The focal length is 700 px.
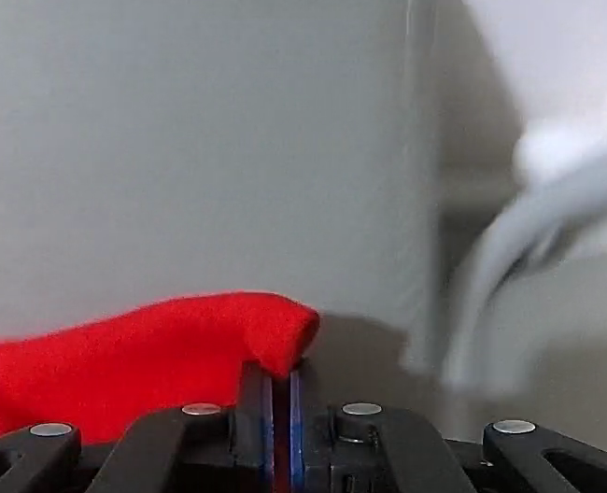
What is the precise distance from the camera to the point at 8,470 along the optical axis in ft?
0.254

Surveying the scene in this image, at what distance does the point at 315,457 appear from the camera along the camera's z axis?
3.86 inches

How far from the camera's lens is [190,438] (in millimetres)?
95

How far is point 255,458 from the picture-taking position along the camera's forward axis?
95 millimetres

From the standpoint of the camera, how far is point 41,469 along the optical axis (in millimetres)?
75

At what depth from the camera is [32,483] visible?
72mm

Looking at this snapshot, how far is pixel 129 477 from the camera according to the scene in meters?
0.077
